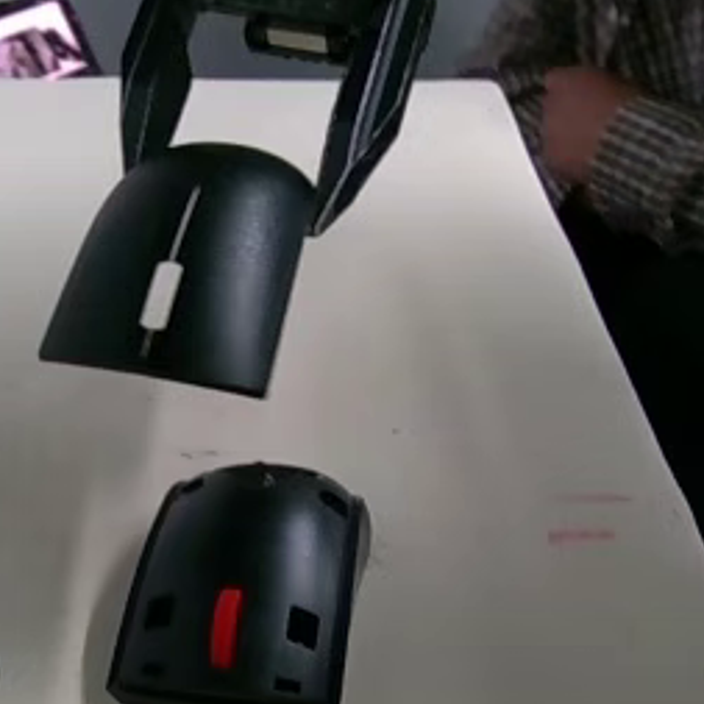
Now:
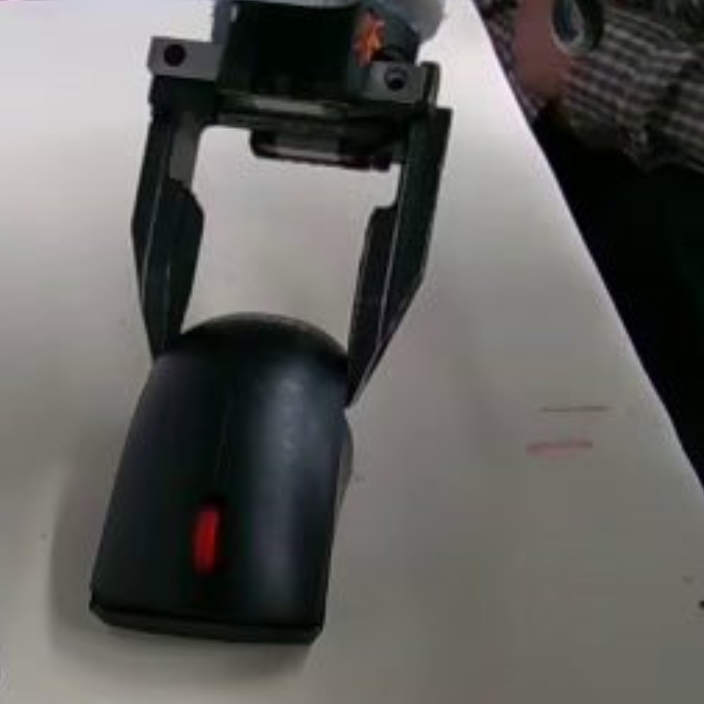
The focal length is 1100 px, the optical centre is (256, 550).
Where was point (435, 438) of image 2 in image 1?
[455, 523]
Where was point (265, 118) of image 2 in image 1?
moved
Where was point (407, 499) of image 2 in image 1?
[426, 585]
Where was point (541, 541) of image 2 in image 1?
[559, 631]
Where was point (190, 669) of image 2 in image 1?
out of view
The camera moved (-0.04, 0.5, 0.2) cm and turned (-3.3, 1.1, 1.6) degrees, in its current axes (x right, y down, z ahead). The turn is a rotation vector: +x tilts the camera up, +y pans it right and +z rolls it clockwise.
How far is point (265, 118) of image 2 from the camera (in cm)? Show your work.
Match in image 1: it moved, so can't triangulate
Estimated depth: about 30.2 cm
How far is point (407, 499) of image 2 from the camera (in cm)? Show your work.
Match in image 1: (426, 585)
Lens distortion: small
Corrected for the turn = (426, 585) rotated by (3.3, -1.1, -1.6) degrees = (404, 517)
Disparity in y = 517 - 499 = 18 px
Pixels from centre = 517 - 550 = -33 px
Depth = (focal length * move down - pixels from centre * move ahead) / disparity = (1100 * 0.5 - (-33) * 0.2) / 18 = (550 - (-6.6)) / 18 = 556.6 / 18 = 30.9 cm
